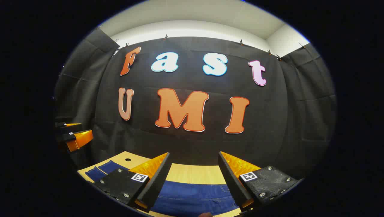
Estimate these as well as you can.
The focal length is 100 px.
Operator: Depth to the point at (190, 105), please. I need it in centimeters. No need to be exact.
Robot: 65 centimeters
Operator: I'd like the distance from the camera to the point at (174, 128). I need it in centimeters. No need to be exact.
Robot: 67 centimeters
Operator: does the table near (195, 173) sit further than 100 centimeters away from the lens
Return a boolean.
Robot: False
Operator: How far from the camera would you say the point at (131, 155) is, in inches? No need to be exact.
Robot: 29 inches
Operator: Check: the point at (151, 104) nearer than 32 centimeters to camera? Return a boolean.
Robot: False
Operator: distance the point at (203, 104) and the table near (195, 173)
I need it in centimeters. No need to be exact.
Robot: 61 centimeters
